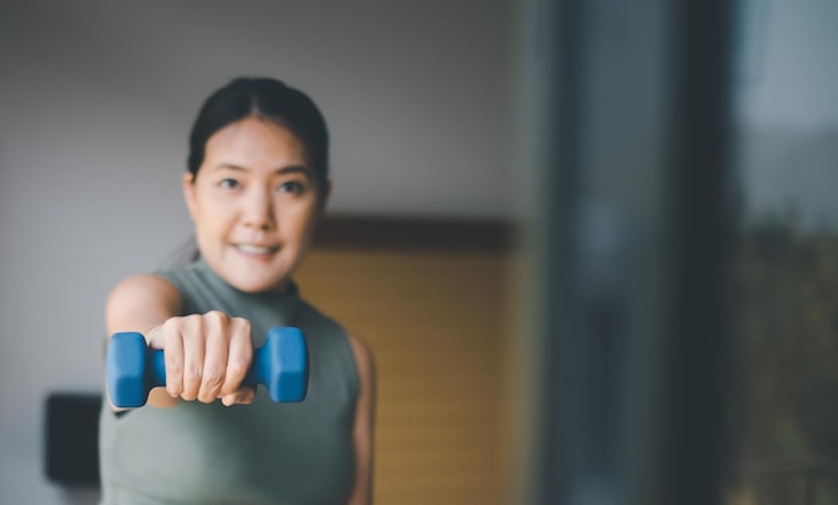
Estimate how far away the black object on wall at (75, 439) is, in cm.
170.0
